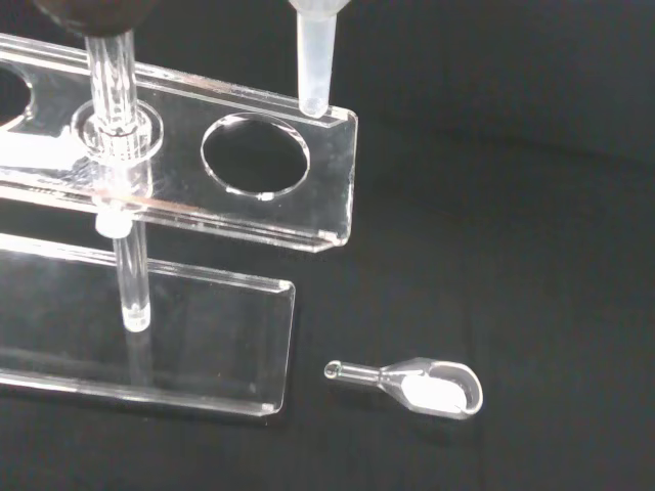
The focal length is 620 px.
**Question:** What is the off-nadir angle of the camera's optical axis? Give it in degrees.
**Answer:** around 35°

